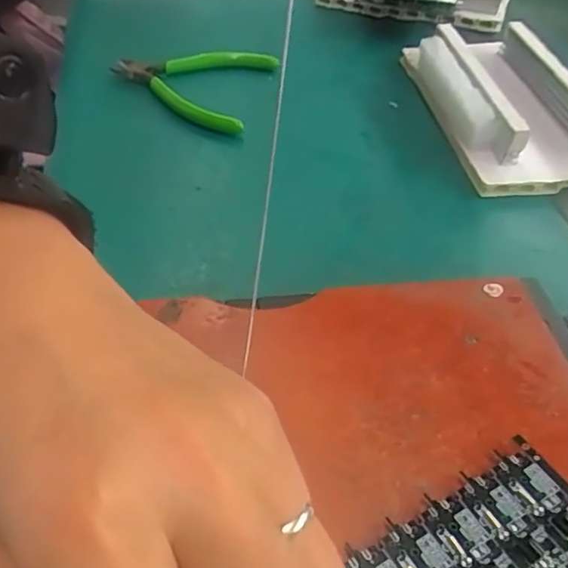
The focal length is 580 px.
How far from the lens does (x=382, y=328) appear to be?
23.7 cm

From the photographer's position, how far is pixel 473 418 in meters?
0.212

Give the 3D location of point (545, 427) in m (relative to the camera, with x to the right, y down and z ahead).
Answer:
(0.095, 0.052, 0.211)

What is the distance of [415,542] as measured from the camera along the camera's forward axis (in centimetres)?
17.3

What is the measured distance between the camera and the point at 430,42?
1.405 feet

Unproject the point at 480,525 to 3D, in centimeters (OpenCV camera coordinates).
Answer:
(6.2, 7.6, 17.9)

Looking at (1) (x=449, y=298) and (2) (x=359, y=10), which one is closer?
(1) (x=449, y=298)

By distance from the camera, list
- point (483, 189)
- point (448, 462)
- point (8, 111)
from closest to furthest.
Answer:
1. point (8, 111)
2. point (448, 462)
3. point (483, 189)

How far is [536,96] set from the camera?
0.403 meters

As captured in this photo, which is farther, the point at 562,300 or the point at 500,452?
the point at 562,300

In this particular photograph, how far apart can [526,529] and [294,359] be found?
3.81 inches

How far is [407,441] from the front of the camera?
0.202m

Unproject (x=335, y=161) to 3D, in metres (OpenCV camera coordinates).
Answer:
(0.033, -0.078, 0.385)

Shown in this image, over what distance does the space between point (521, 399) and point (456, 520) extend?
0.061 m

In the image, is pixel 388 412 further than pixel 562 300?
No

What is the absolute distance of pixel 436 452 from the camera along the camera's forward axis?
20.0 centimetres

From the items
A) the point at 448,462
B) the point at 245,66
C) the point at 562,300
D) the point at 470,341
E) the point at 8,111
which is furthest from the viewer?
the point at 245,66

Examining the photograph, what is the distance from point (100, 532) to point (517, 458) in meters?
0.152

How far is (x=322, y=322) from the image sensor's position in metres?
0.237

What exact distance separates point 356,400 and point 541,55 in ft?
1.025

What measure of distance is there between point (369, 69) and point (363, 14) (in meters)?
0.092

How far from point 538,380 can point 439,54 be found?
0.873ft

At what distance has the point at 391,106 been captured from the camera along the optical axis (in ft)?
1.401
